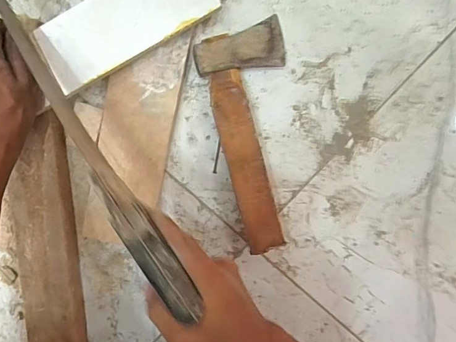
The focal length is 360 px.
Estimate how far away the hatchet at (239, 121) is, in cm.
41.7
